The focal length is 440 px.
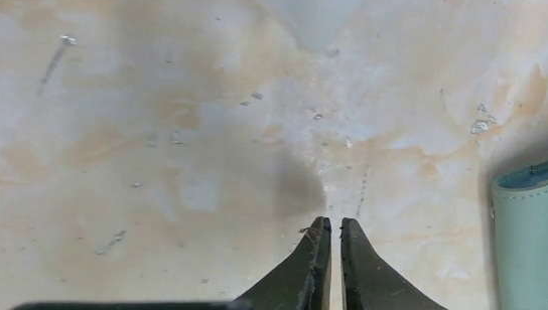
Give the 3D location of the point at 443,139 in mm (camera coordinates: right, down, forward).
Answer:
(66, -6, 163)

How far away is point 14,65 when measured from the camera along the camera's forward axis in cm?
12.7

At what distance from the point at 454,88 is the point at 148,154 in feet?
0.361

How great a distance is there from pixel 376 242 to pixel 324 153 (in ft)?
0.150

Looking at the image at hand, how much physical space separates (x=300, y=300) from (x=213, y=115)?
2.96 inches

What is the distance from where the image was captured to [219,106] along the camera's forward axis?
0.141 metres

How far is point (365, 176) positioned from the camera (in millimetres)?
161

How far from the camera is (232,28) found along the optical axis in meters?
0.135

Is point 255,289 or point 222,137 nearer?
point 255,289

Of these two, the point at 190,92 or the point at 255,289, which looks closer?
the point at 255,289

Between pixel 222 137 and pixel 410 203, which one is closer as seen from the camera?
pixel 222 137

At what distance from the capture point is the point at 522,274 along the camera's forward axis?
0.178 m

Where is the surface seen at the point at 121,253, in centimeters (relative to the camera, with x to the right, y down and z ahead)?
(-5.0, 3.3, 15.0)

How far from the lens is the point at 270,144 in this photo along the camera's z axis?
14.9cm

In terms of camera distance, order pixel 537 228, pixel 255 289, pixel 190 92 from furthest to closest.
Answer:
pixel 537 228
pixel 190 92
pixel 255 289

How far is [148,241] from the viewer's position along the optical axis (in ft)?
0.495

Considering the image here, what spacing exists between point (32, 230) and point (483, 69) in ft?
0.532

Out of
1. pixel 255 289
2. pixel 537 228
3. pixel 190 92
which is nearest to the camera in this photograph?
pixel 255 289

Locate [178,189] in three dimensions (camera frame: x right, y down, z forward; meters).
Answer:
(-0.030, 0.012, 0.147)

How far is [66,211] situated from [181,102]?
4.9 centimetres

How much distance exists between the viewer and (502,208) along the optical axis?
16.8 cm

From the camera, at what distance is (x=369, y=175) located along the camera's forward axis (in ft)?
0.528

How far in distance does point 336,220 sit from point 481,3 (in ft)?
0.312
